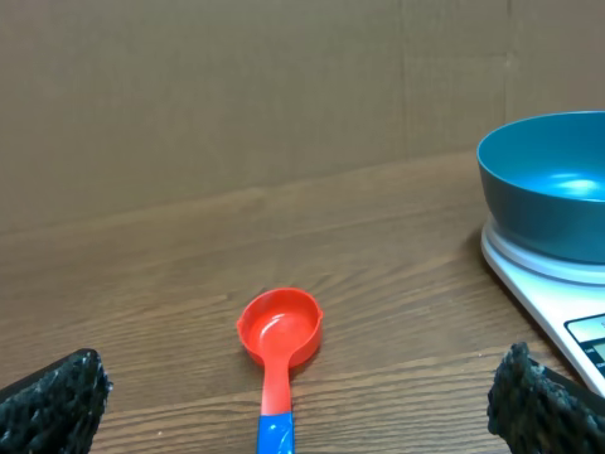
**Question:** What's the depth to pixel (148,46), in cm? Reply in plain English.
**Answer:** Pixel (148,46) sits 51.7 cm from the camera.

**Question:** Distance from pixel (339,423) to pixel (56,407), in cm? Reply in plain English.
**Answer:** Pixel (56,407) and pixel (339,423) sit about 21.9 cm from each other.

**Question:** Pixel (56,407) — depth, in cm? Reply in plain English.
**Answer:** The depth of pixel (56,407) is 7.7 cm.

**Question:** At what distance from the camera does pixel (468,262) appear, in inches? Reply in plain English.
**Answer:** Pixel (468,262) sits 14.8 in from the camera.

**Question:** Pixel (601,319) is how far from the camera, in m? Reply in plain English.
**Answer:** Looking through the camera, pixel (601,319) is about 0.267 m away.

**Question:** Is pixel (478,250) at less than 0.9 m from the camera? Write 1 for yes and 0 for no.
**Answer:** 1

